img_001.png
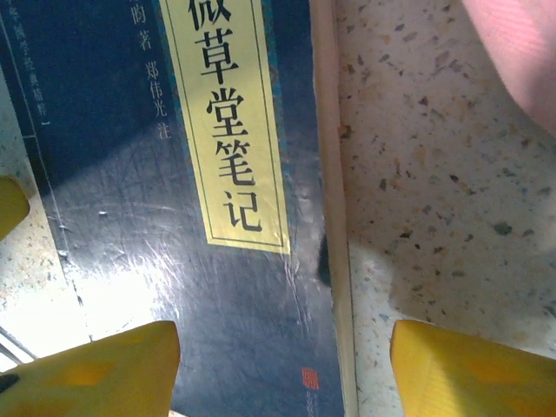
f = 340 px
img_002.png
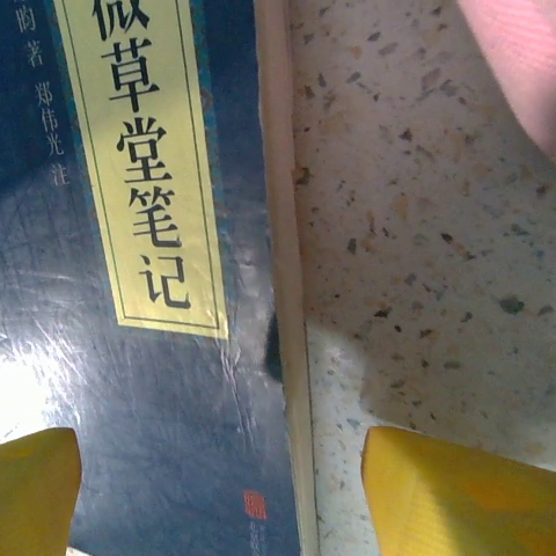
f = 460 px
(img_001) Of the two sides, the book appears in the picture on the left.
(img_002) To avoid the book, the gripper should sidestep right.
